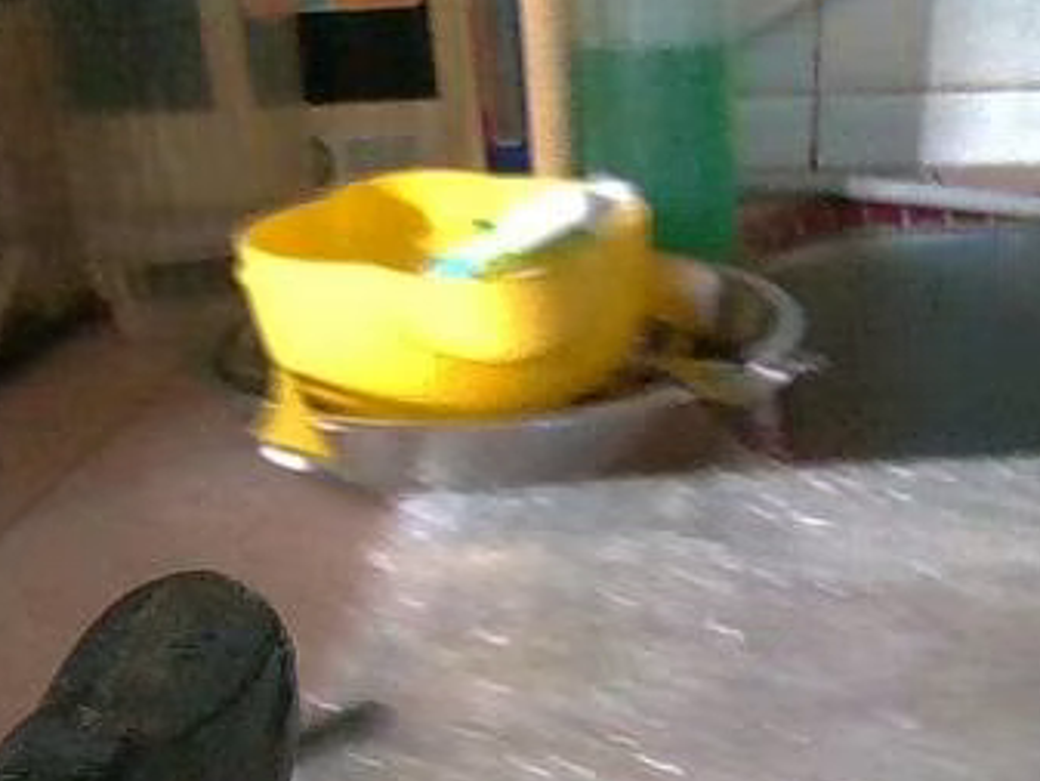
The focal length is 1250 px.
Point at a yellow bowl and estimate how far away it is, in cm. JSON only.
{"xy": [381, 334], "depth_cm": 28.4}
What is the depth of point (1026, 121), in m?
0.60
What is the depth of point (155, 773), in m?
0.07
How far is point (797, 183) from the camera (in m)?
0.56
